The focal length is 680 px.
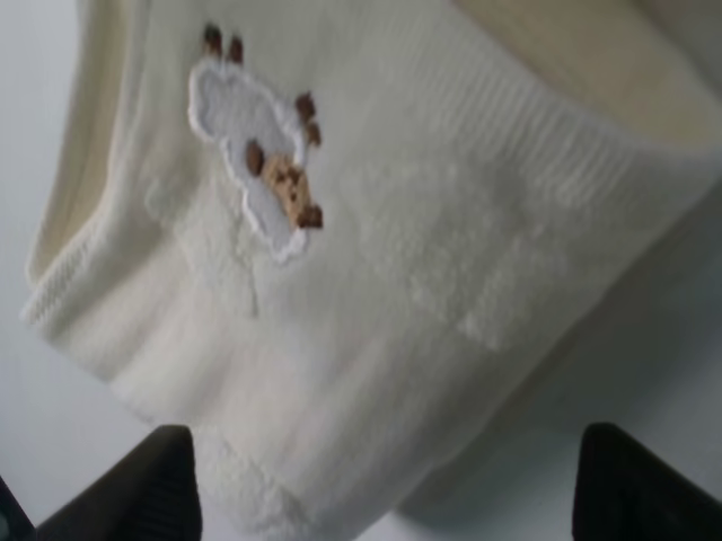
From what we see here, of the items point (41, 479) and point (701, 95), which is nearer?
point (701, 95)

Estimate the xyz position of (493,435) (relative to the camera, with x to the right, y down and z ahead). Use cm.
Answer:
(3.1, 3.7, 15.6)

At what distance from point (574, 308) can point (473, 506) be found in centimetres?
6.7

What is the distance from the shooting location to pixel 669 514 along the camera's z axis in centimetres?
8.7

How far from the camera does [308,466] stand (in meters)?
0.15

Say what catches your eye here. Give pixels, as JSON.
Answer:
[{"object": "towel", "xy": [372, 283]}]

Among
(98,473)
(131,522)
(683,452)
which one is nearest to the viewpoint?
(131,522)

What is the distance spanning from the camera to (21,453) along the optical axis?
0.51 m

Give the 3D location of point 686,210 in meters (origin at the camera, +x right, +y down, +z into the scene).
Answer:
(0.053, -0.011, 0.111)

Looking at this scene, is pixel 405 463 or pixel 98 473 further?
pixel 98 473

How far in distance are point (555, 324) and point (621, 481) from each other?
0.109 ft

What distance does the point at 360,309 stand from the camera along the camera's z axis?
0.14 meters

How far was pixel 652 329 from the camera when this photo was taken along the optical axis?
0.12m

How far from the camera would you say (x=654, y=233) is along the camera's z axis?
0.374ft

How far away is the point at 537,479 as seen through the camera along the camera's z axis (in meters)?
0.15

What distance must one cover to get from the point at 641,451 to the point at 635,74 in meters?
0.06

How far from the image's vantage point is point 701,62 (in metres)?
0.11
